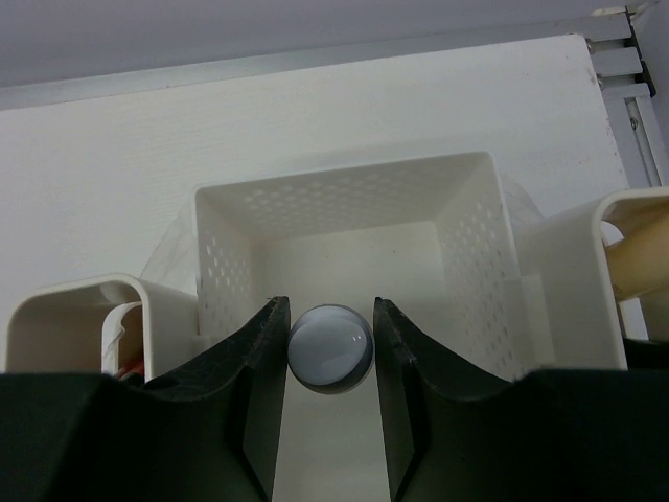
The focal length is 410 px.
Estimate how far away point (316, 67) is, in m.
0.278
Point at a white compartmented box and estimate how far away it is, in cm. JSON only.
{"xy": [345, 195], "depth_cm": 18.4}
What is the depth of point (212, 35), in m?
0.279
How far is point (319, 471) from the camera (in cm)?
22.5
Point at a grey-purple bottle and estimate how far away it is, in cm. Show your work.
Pixel: (331, 347)
Opposite edges: (330, 304), (330, 394)
Size in the image = 394 - 304 = 90 px
Real size ≈ 2.7 cm
Depth = focal length * real size / size in the image = 410 * 2.7 / 90 = 12.3 cm
